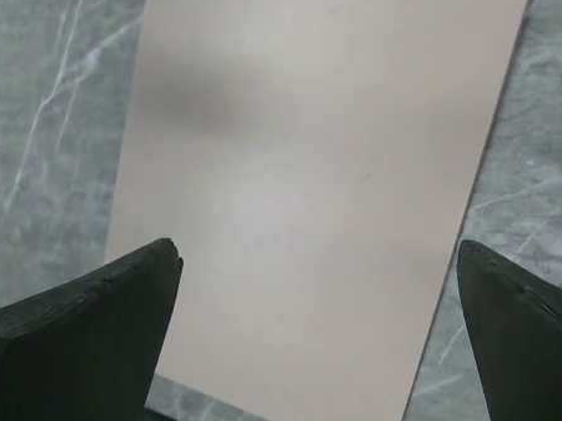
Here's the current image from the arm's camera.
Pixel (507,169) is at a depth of 262 mm.
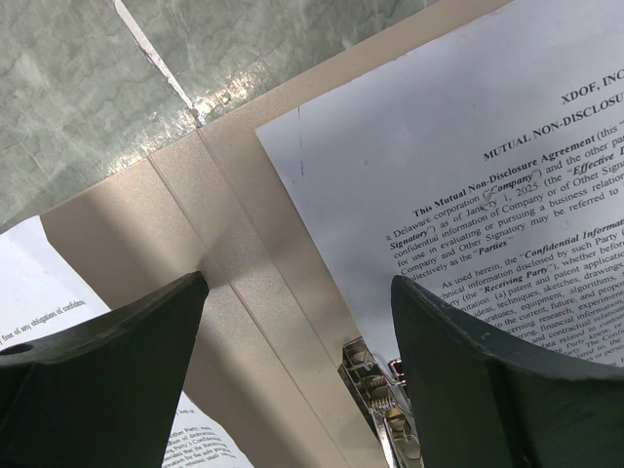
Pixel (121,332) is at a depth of 87 mm.
